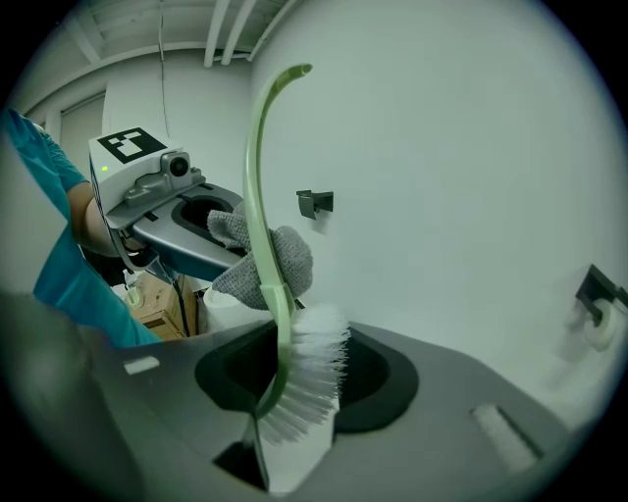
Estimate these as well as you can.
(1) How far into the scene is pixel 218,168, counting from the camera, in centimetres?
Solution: about 124.8 cm
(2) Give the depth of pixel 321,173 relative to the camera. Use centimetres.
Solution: about 69.9 cm
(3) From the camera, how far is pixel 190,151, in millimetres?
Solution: about 1041 mm
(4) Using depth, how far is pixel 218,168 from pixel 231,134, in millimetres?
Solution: about 376 mm
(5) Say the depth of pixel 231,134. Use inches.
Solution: about 46.8 in
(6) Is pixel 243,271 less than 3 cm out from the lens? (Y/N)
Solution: N
